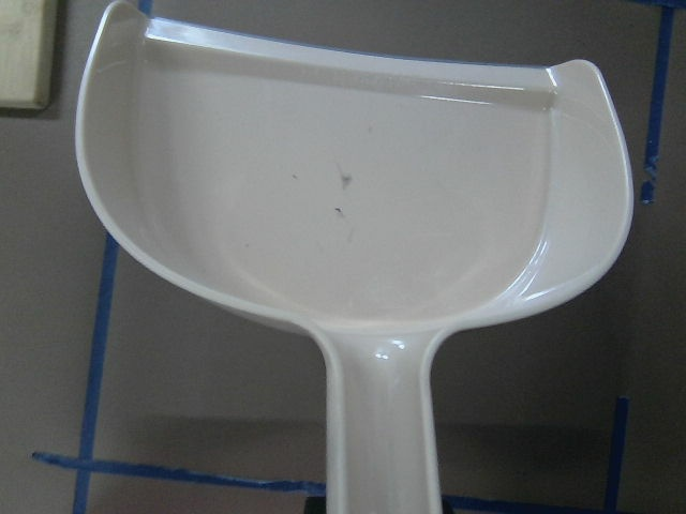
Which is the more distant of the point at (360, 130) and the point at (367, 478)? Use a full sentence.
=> Of the two, the point at (360, 130) and the point at (367, 478), the farther is the point at (360, 130).
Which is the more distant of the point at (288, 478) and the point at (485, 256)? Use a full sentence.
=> Of the two, the point at (288, 478) and the point at (485, 256), the farther is the point at (288, 478).
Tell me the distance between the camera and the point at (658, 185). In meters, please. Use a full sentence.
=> The point at (658, 185) sits 0.379 m from the camera.
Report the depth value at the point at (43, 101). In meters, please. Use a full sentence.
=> The camera's distance to the point at (43, 101) comes out to 0.364 m.
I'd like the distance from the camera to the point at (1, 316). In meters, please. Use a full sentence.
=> Measured from the camera, the point at (1, 316) is 0.366 m away.
